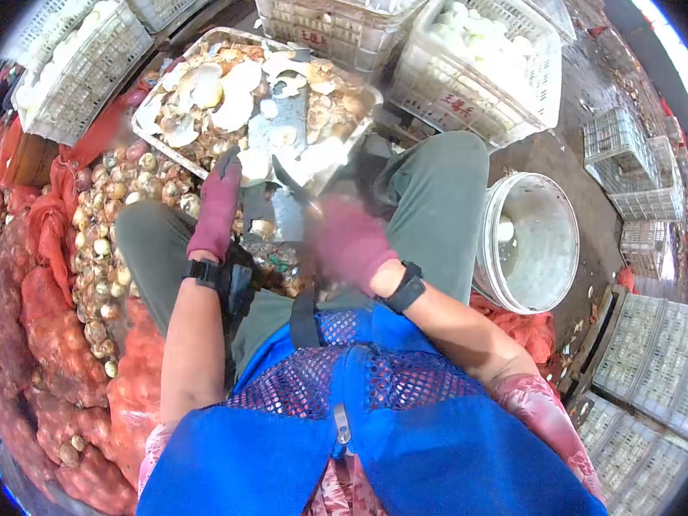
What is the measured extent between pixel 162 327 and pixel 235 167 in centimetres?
25.6

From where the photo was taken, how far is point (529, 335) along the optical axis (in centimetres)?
68.2

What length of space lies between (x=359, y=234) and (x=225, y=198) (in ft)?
0.613

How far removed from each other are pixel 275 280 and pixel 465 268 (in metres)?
0.542

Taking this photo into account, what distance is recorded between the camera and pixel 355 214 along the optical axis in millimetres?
321

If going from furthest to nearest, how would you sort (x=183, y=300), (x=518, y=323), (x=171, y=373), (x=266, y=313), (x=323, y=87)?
(x=518, y=323) > (x=323, y=87) > (x=266, y=313) > (x=183, y=300) > (x=171, y=373)

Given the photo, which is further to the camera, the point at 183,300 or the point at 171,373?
the point at 183,300

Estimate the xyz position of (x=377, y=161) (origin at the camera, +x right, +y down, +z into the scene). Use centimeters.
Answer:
(9.0, -25.8, 67.6)

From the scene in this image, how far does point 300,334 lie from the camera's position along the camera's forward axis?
28.8 cm

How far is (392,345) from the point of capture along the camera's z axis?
0.865 feet

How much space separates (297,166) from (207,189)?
0.165 metres

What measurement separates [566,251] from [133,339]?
4.092ft

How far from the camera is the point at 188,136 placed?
42.2 centimetres

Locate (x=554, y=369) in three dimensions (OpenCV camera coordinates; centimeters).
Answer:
(93.0, 48.4, 80.8)

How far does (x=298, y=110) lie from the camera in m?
0.438

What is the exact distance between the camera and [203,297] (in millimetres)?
295

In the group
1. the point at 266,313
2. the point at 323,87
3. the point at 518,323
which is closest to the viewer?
the point at 266,313

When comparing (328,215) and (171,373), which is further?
(328,215)

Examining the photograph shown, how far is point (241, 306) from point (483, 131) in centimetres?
62.7

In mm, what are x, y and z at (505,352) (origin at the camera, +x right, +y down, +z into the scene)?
(192, 111, 257)

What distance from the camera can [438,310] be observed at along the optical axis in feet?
0.952

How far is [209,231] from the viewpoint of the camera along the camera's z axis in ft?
1.039

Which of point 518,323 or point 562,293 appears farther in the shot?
point 518,323
